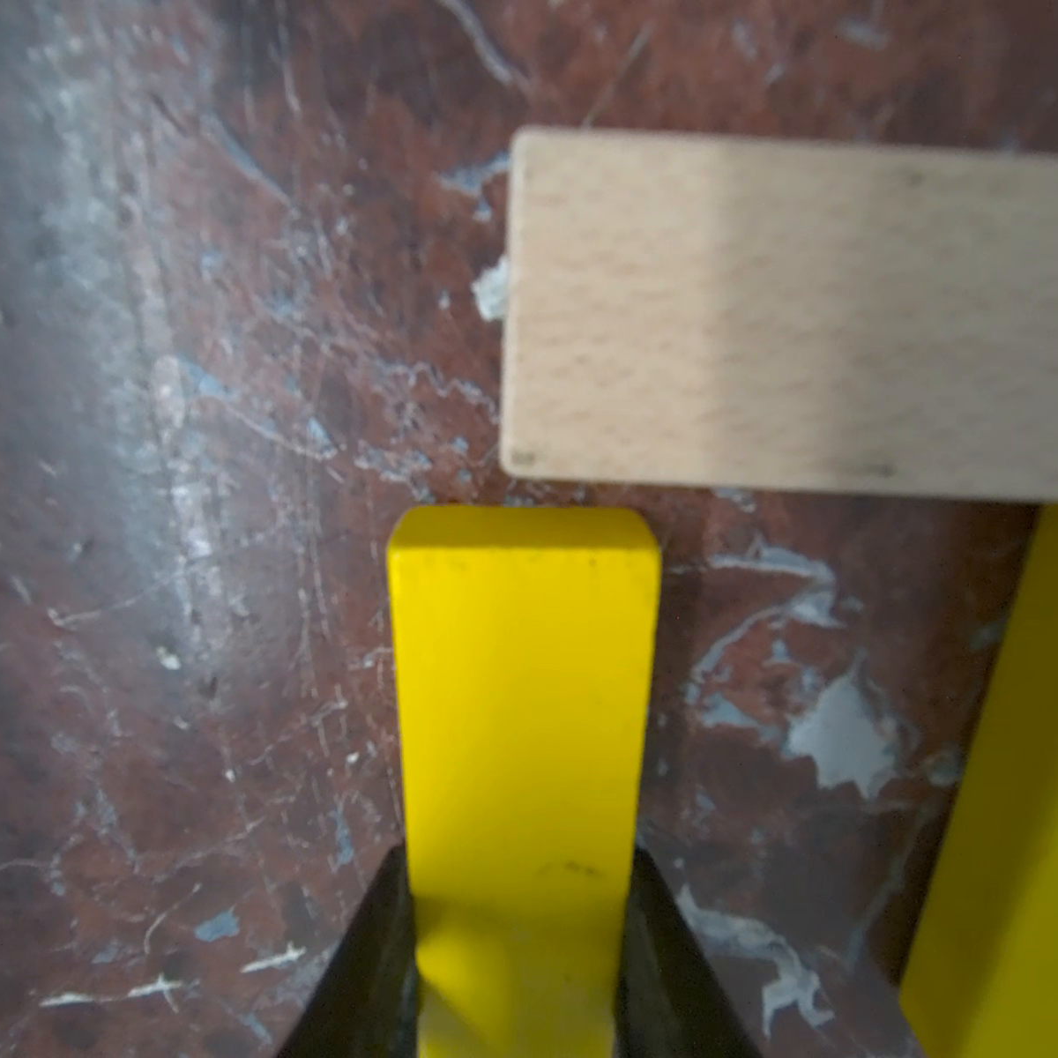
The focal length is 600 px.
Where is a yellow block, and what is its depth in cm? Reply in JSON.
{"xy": [523, 592], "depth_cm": 6.3}
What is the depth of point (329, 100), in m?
0.06
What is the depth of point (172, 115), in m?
0.06
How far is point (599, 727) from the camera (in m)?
0.07
